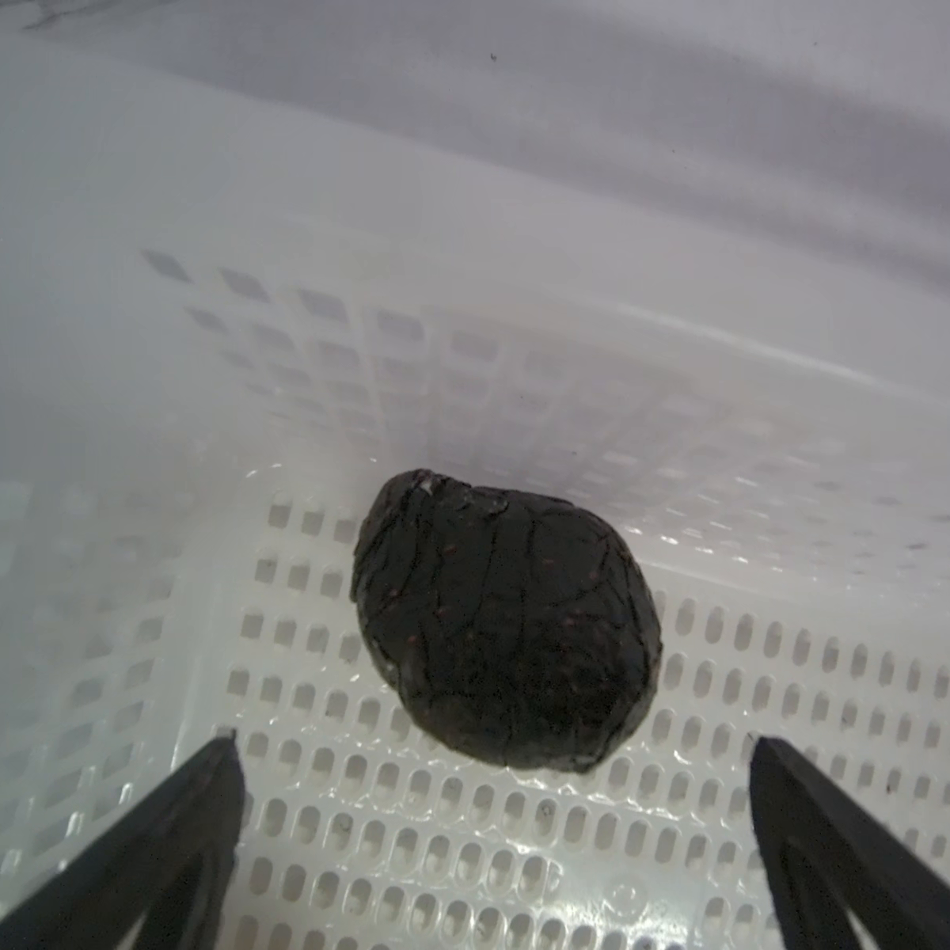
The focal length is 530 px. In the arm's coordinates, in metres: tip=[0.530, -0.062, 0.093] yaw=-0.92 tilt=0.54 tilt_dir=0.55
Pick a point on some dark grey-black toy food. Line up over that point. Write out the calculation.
Dark grey-black toy food: at (508, 618)
Where the gripper would land: (493, 745)
Error right in the picture ≈ 0.003 m
Error up in the picture ≈ 0.024 m
Picture right, in the arm's axes = (cos(yaw), sin(yaw)) = (cos(-0.92), sin(-0.92)) = (0.606, -0.796)
Picture up, in the arm's axes = (-sin(yaw), cos(yaw)) = (0.796, 0.606)
Move = error right × picture right + error up × picture up = 0.003 × (0.606, -0.796) + 0.024 × (0.796, 0.606) = (0.021, 0.012) m
New position = tip + move = (0.530, -0.062) + (0.021, 0.012) = (0.551, -0.050) m
Distance to move = √(0.021² + 0.012²) = 0.024 m
Lined up to begin with (within 0.02 m)? 0.024 ≥ 0.02, so no
